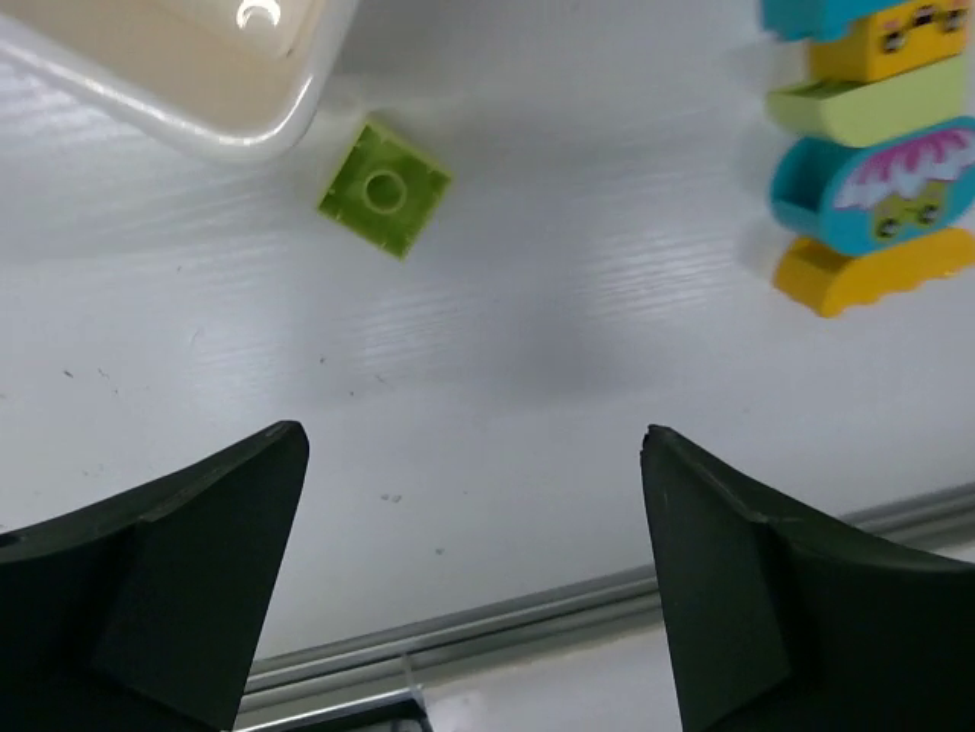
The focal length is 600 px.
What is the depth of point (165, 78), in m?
0.10
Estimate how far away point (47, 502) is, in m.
0.24
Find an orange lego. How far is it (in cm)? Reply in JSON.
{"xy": [916, 34], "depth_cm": 17.7}
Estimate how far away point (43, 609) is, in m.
0.07
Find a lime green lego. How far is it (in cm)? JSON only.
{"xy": [387, 189], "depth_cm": 19.2}
